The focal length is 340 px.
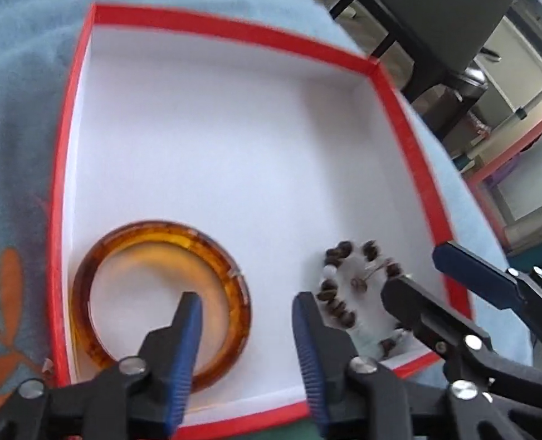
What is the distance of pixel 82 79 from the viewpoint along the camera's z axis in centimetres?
14.2

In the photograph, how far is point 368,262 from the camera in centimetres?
19.1

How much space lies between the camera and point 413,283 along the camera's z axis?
5.30 inches

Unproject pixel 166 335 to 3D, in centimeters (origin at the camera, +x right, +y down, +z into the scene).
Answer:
(-3.0, 3.3, 9.1)

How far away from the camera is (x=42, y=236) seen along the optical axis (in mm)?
120

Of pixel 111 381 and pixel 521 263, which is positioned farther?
pixel 521 263

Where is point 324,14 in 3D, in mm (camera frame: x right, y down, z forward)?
(69, -249, 359)

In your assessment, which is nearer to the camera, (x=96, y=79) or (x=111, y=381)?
(x=111, y=381)

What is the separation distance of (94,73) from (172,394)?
0.18 m

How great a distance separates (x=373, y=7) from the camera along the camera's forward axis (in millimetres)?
803

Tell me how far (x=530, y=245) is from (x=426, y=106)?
0.78 m

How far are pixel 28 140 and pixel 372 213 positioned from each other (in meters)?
0.20

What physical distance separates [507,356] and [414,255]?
0.15 m

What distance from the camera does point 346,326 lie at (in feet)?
0.56

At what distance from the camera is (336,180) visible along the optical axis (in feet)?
0.69

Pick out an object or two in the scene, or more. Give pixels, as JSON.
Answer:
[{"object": "amber bangle", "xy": [164, 299]}]

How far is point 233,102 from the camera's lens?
0.661 ft

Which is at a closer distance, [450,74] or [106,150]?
[106,150]
